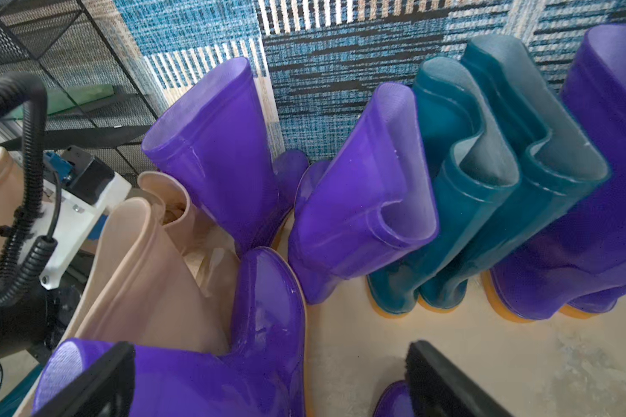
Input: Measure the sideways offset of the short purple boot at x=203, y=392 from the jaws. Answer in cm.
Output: 5.0 to the left
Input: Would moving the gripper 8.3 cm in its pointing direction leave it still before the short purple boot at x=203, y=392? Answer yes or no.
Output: no
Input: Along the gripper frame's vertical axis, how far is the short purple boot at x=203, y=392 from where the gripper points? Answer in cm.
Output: 12.1 down
